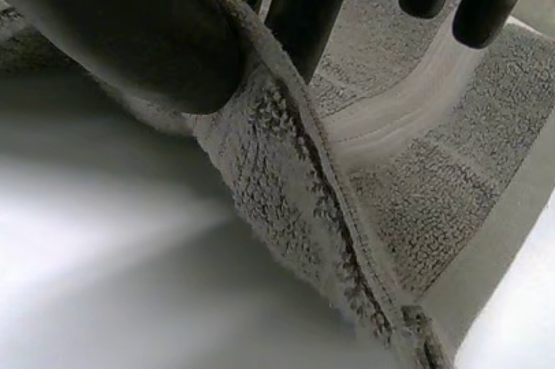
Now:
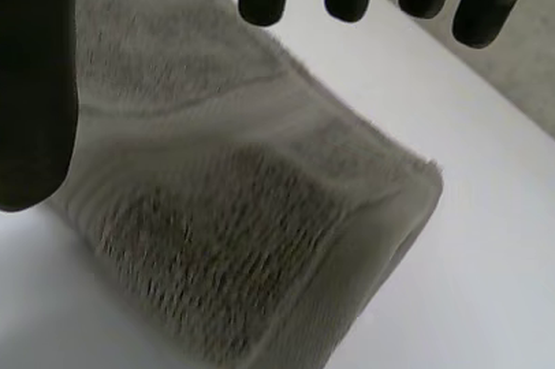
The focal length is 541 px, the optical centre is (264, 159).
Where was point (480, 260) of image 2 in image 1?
out of view
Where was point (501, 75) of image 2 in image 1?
out of view
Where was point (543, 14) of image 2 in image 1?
out of view
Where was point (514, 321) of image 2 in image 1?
out of view
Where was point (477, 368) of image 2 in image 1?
out of view
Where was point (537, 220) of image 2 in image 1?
out of view
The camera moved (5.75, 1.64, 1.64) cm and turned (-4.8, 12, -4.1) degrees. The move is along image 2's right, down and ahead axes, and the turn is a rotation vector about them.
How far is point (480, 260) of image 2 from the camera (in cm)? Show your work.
In image 1: out of view, so can't triangulate
Depth ~ 36.2 cm
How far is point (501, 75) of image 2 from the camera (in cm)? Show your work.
In image 1: out of view, so can't triangulate
Depth ~ 59.2 cm
